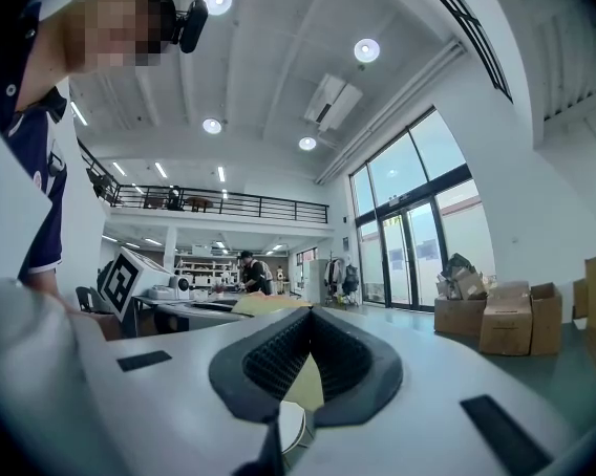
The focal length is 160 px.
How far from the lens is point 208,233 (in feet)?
18.438

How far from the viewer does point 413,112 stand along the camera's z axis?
260.0 cm

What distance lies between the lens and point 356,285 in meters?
4.033

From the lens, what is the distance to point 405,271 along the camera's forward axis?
3.277 metres

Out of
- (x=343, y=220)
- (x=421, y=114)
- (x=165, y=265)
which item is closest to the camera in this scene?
(x=421, y=114)

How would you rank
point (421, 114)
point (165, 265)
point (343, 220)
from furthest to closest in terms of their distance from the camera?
point (343, 220) > point (165, 265) > point (421, 114)

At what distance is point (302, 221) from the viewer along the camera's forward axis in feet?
17.670

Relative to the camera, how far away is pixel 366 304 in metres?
4.289

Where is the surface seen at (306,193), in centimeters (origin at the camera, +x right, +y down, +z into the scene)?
(33.4, -172.2, 594.9)

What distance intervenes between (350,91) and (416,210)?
130.74 inches

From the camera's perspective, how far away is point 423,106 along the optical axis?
92.58 inches

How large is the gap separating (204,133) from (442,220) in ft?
25.706

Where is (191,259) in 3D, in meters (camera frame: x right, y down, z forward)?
(-3.269, 0.680, 4.409)

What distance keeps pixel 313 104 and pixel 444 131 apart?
3.266m

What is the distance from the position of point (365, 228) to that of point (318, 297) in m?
2.899

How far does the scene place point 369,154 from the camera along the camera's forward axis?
4.226 metres

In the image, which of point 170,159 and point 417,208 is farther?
point 170,159

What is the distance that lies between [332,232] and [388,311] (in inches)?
129.46

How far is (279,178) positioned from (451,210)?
534.5cm

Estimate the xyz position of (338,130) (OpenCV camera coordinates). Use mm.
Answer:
(1361, -3736, 4707)

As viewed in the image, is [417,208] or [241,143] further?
[241,143]

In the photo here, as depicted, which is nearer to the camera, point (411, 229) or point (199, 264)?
point (411, 229)

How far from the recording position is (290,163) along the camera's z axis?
230.16 inches
